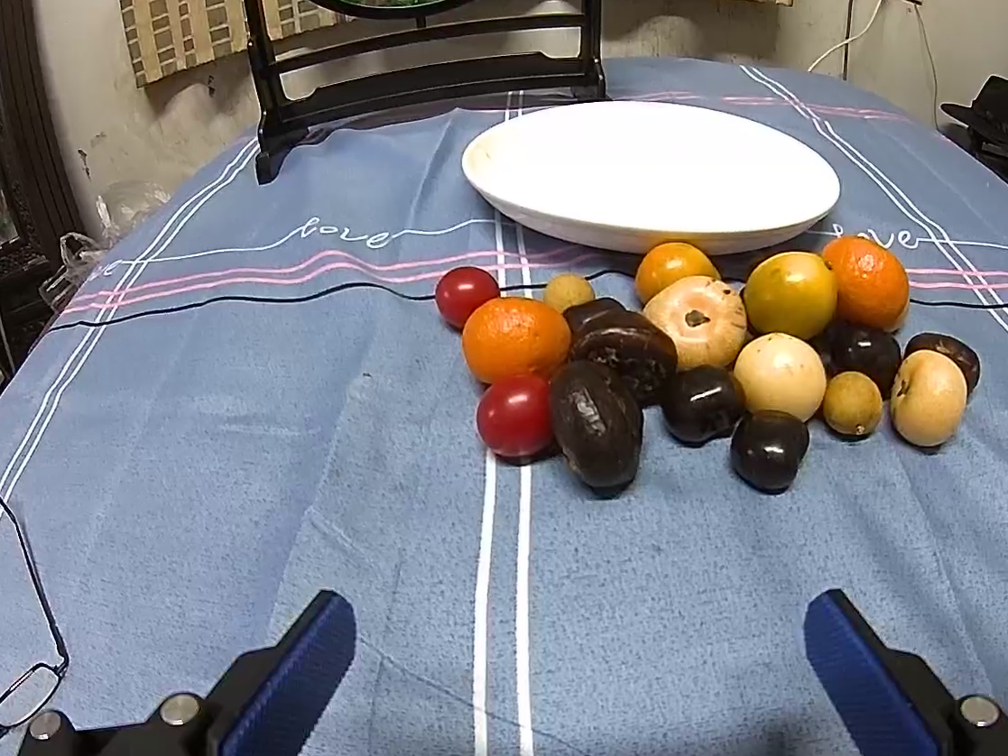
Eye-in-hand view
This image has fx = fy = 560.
1. I'm wondering how far the dark purple fruit @ <705, 398> is from the white plate @ <630, 178>. Use inches.
9.3 inches
2. Give me the width of the dark purple fruit @ <705, 398>, please. Use inches.
1.3 inches
